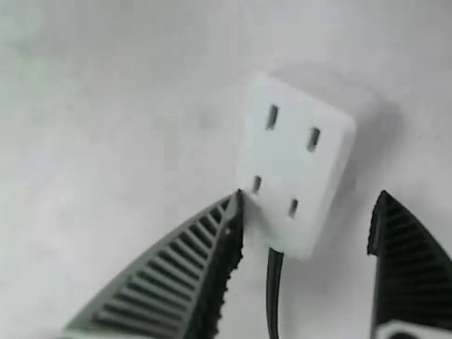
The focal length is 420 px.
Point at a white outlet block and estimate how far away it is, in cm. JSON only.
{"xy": [299, 135], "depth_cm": 11.9}
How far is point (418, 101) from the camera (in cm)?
13.3
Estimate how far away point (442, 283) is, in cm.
9.0
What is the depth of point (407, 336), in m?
0.08
